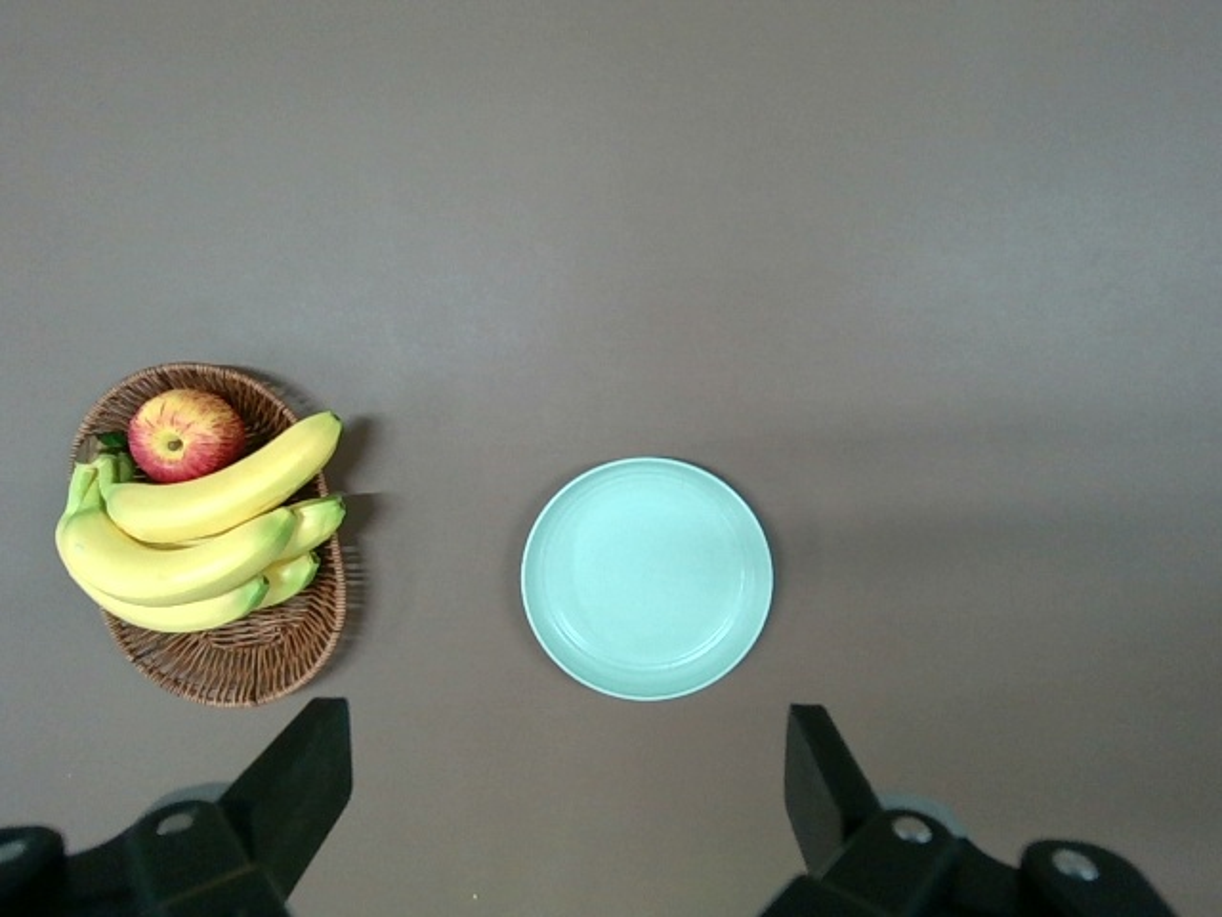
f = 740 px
[request] If the camera turned toward the brown wicker basket at (x=243, y=663) and badly overshot, from which edge of the view would the brown wicker basket at (x=243, y=663) leave, right or left?
[reply] right
[request] If you stood in front of the camera, facing it, which way, right or left, would you turn your head to look straight at the brown wicker basket at (x=243, y=663)?
[reply] right
